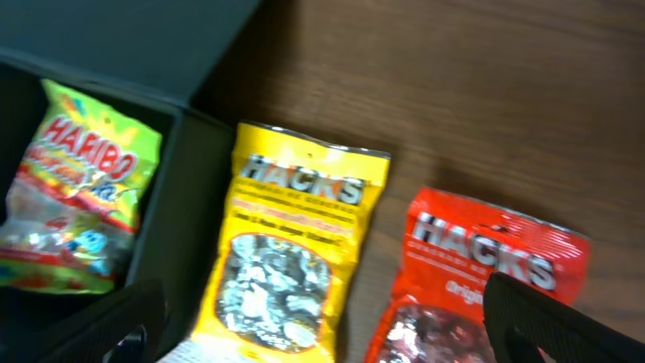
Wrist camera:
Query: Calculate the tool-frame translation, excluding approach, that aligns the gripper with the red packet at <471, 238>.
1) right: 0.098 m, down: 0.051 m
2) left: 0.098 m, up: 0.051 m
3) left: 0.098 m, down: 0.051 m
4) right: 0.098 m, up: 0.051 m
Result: 1
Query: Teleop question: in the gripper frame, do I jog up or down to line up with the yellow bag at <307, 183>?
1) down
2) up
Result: 1
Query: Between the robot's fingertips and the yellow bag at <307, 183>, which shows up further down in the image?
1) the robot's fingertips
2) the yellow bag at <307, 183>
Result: 1
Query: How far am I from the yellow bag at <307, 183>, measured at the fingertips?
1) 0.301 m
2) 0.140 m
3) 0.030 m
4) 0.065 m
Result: 2
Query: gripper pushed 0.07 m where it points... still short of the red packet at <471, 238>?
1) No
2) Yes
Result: 2
